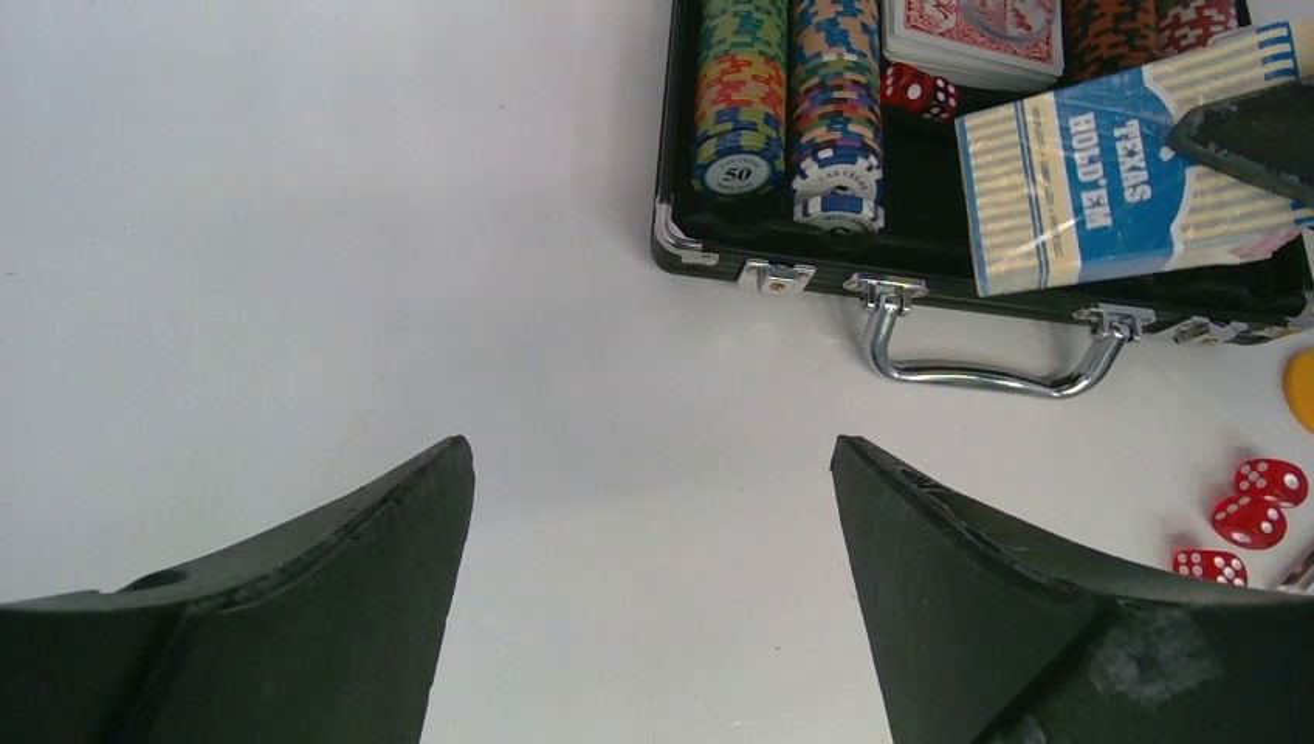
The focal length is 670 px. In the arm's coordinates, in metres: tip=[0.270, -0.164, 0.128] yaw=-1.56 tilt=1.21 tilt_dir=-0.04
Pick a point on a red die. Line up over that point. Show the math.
Red die: at (1271, 479)
Where the gripper would land: (612, 517)
Error right in the picture ≈ 0.285 m
Error up in the picture ≈ 0.017 m
Picture right, in the arm's axes = (cos(yaw), sin(yaw)) = (cos(-1.56), sin(-1.56)) = (0.011, -1.000)
Picture up, in the arm's axes = (-sin(yaw), cos(yaw)) = (1.000, 0.011)
Move = error right · picture right + error up · picture up = 0.285 · (0.011, -1.000) + 0.017 · (1.000, 0.011) = (0.020, -0.285) m
New position = tip + move = (0.270, -0.164) + (0.020, -0.285) = (0.290, -0.449) m
Distance to move = √(0.020² + (-0.285)²) = 0.286 m
Already lined up (within 0.02 m)? 0.286 ≥ 0.02, so no
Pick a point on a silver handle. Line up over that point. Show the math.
Silver handle: at (887, 293)
Where the gripper would land: (612, 517)
Error right in the picture ≈ 0.108 m
Error up in the picture ≈ 0.087 m
Picture right, in the arm's axes = (cos(yaw), sin(yaw)) = (cos(-1.56), sin(-1.56)) = (0.011, -1.000)
Picture up, in the arm's axes = (-sin(yaw), cos(yaw)) = (1.000, 0.011)
Move = error right · picture right + error up · picture up = 0.108 · (0.011, -1.000) + 0.087 · (1.000, 0.011) = (0.088, -0.107) m
New position = tip + move = (0.270, -0.164) + (0.088, -0.107) = (0.358, -0.271) m
Distance to move = √(0.088² + (-0.107)²) = 0.139 m
Already lined up (within 0.02 m)? 0.139 ≥ 0.02, so no
